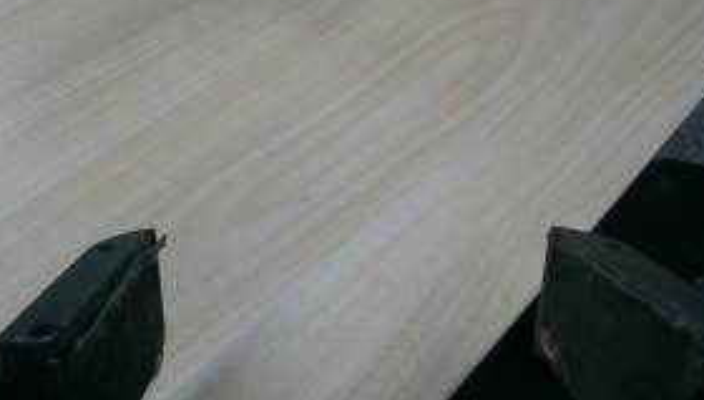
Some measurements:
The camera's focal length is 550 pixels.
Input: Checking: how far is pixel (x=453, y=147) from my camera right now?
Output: Looks like 16.0 cm.
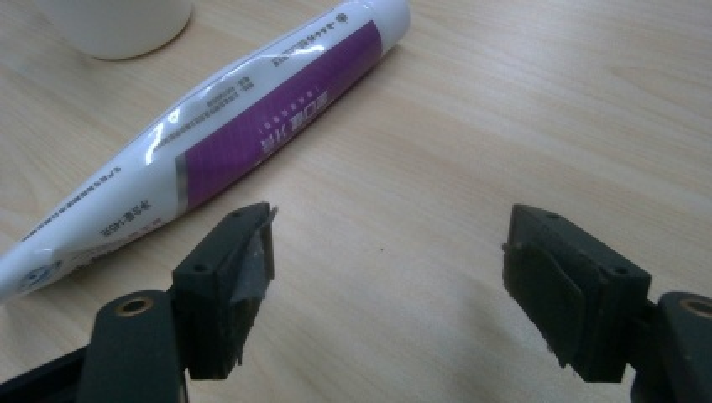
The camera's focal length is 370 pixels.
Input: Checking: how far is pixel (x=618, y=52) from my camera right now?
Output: Looks like 17.5 cm.
